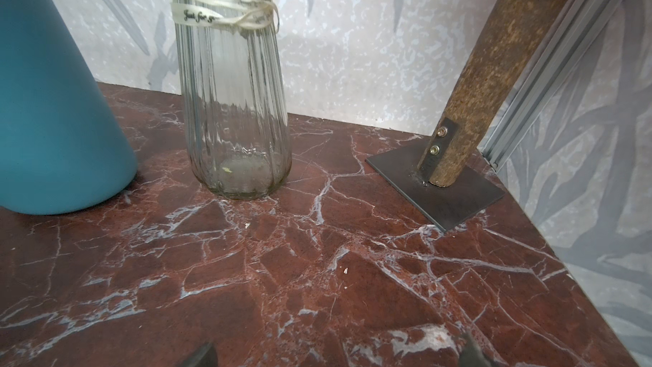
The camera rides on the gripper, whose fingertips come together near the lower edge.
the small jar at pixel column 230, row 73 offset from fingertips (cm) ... left 8.1; up 9.6; forward 14.2
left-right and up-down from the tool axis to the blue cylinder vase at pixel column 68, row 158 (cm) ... left 20.5; up 4.2
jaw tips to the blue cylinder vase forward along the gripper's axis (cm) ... 11.8
